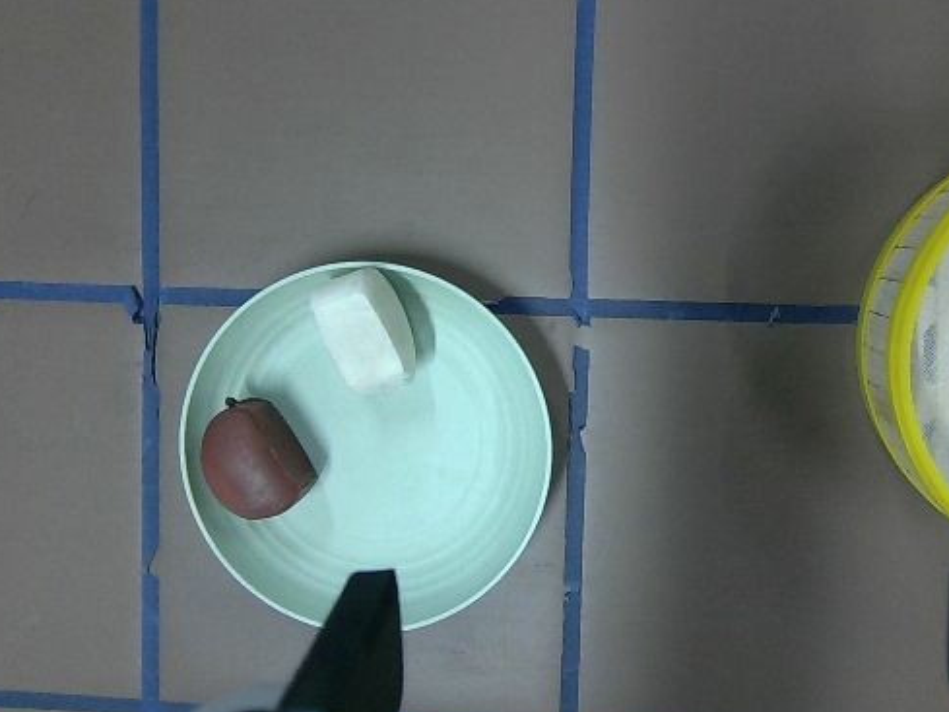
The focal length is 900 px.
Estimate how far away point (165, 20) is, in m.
0.50
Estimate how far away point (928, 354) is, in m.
0.46
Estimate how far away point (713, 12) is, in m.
0.48
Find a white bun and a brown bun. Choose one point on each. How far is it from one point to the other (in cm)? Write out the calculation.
White bun: pixel (365, 326), depth ≈ 46.8 cm
Brown bun: pixel (257, 458), depth ≈ 47.0 cm
Offset across the image ≈ 9.0 cm
Depth offset = 47.0 − 46.8 = 0.2 cm
Straight-line distance = √(offset across the image² + depth offset²) = √(9.0² + 0.2²) = 9.0 cm
